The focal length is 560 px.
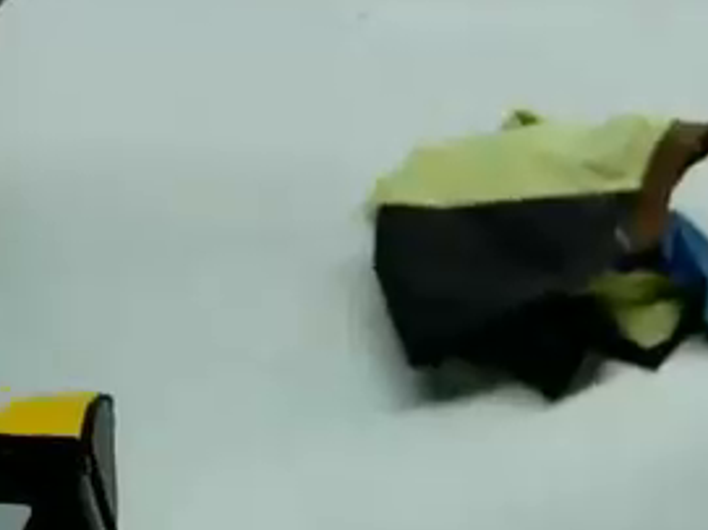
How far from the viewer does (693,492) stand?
21.3 centimetres

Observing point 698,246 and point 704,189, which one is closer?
point 698,246

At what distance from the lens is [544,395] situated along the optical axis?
257 millimetres

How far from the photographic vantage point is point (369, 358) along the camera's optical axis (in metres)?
0.274

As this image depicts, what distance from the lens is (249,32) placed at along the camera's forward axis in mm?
537

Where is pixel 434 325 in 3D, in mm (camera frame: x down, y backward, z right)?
(28, -249, 36)

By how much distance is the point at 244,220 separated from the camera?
34.1 centimetres

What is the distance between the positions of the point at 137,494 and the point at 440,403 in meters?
0.147

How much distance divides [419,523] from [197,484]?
95 millimetres

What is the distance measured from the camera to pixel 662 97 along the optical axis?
1.559 feet

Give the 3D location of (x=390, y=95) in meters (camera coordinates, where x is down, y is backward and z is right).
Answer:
(-0.143, -0.453, 0.030)

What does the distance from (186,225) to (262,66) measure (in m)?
0.215

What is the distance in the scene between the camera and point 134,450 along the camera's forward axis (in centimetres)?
23.4

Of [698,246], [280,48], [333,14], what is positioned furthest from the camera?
[333,14]

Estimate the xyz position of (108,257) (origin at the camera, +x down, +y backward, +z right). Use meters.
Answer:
(0.002, -0.314, -0.149)

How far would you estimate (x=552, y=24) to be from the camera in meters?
0.592

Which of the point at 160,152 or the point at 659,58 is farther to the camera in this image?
the point at 659,58

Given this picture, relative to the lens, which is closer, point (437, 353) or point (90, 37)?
point (437, 353)

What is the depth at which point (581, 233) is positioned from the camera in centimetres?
25.1

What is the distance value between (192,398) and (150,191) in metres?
0.160

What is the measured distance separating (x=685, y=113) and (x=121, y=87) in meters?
0.536

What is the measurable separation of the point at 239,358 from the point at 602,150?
21.6 cm

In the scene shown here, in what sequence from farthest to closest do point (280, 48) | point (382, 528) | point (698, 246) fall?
point (280, 48)
point (698, 246)
point (382, 528)
